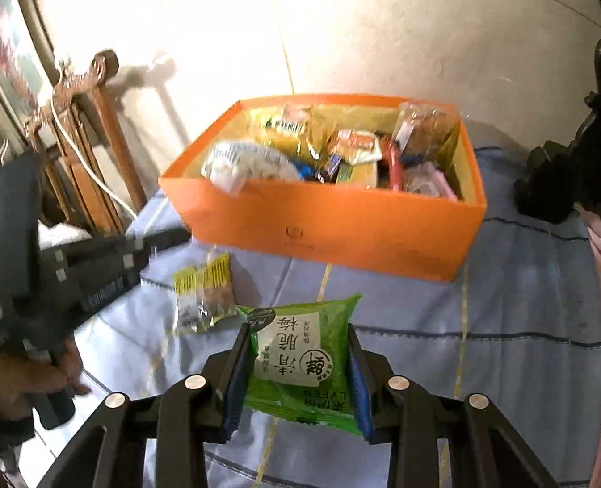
In this photo, of the green snack packet at pixel (301, 355) and the orange box at pixel (342, 230), the more distant one is the orange box.
Between the wooden chair at pixel (82, 137) and the blue cloth at pixel (498, 314), the one lying at greater depth is the wooden chair.
Seen from the camera, the yellow-green twin packet at pixel (203, 297) lies at a depth of 28.4 cm.
